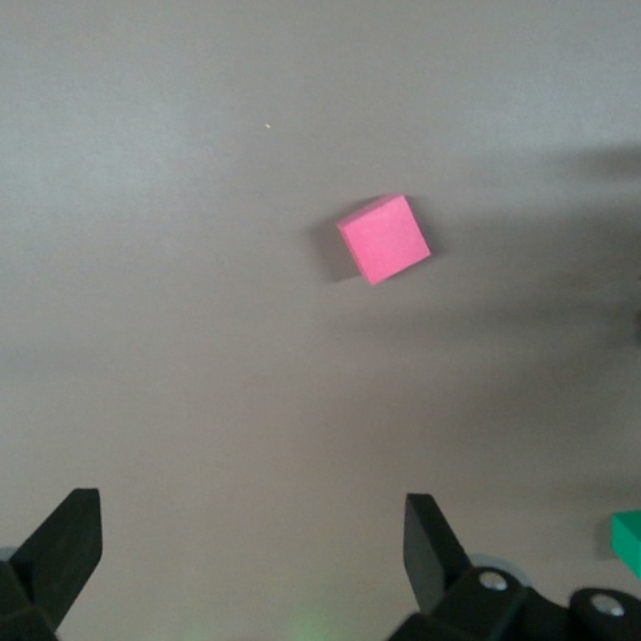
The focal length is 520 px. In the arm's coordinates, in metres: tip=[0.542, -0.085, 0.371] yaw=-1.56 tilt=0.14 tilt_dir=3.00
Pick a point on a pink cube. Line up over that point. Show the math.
Pink cube: pixel (383, 239)
Spot straight below the gripper: (282, 305)
Gap right in the picture ≈ 0.093 m
Gap up in the picture ≈ 0.068 m
Picture right, in the arm's axes = (cos(yaw), sin(yaw)) = (cos(-1.56), sin(-1.56)) = (0.011, -1.000)
Picture up, in the arm's axes = (-sin(yaw), cos(yaw)) = (1.000, 0.011)
Move = gap right · picture right + gap up · picture up = 0.093 · (0.011, -1.000) + 0.068 · (1.000, 0.011) = (0.069, -0.092) m
Target = tip + move = (0.542, -0.085) + (0.069, -0.092) = (0.611, -0.177) m
Length of the move = √(0.069² + (-0.092)²) = 0.115 m
Lined up before moving (within 0.02 m)? 0.115 ≥ 0.02, so no
